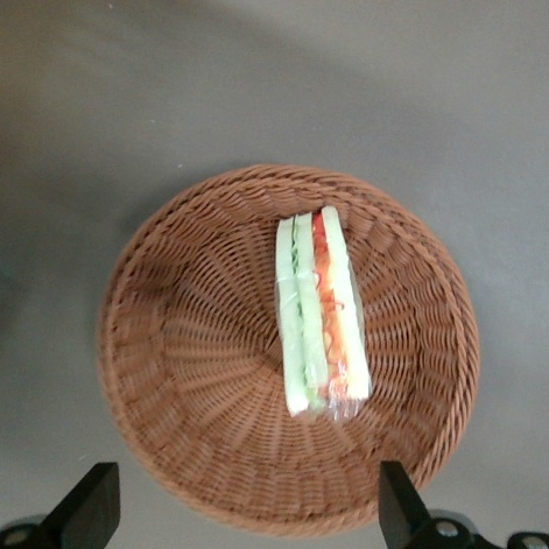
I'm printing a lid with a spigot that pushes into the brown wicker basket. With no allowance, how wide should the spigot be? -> 0.27 meters
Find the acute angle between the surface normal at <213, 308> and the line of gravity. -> 6°
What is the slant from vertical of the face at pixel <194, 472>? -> 36°
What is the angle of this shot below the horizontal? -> 79°
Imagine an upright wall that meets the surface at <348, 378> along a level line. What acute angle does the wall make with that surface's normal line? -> 33°
